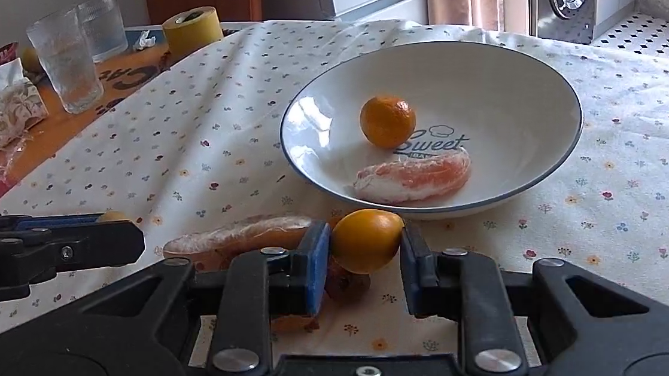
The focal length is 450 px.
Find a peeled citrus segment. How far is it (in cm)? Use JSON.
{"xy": [400, 182], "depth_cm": 26.1}
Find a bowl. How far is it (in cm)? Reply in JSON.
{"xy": [496, 103], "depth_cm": 34.1}
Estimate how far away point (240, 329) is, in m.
0.06
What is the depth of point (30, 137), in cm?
44.1
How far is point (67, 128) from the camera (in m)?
0.46
